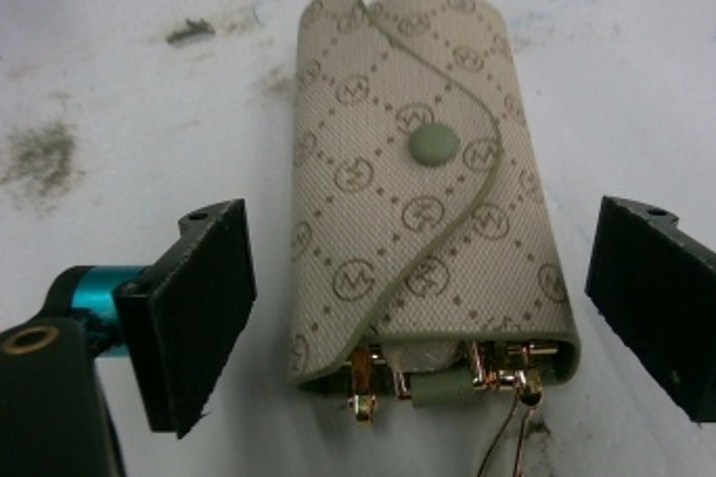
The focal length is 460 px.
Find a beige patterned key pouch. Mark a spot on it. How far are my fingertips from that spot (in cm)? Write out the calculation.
Where the fingertips would meet: pixel (420, 277), depth ≈ 11.2 cm
Beige patterned key pouch: pixel (432, 319), depth ≈ 8.3 cm
Ahead = object depth - fingertip depth = 8.3 - 11.2 = -2.9 cm
Right of the fingertips ≈ 0.0 cm
Down from the fingertips ≈ 0.6 cm
Straight-line distance = sqrt(ahead^2 + right^2 + down^2) = sqrt((-2.9)^2 + 0.0^2 + 0.6^2) = 3.0 cm
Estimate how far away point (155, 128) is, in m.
0.14
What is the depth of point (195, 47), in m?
0.16
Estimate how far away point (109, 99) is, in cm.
14.8
